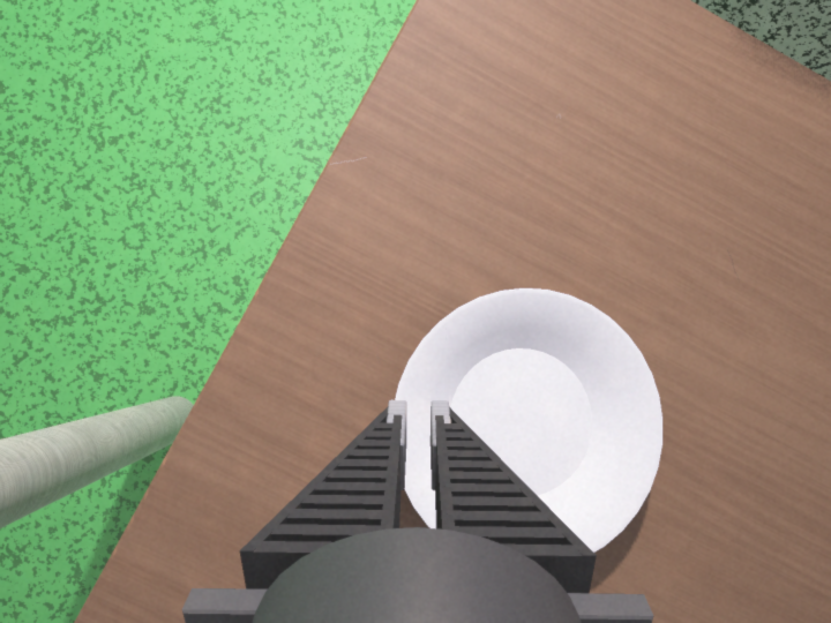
Question: Under 29 cm from my fingertips to the plate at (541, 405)? Reply YES or NO.
Answer: YES

Question: With 3.3 cm more along my pointing direction, would I still be short of the surface at (236, 421)? Reply YES or NO.
Answer: YES

Question: How far must the arm move sideways so the gripper is aligned with the surface at (622, 480)? Report lengths in cm.
Answer: 11.4 cm to the right

Question: how far forward along the approach axis is the surface at (622, 480) relative to the finger tips
Report lengths in cm.
Answer: about 7.1 cm

Question: how far sideways is the surface at (236, 421) from the tool tip
Report lengths in cm.
Answer: 10.1 cm to the left

Question: how much distance between gripper fingers and the surface at (313, 278)
Report lengths in cm.
Answer: about 13.3 cm

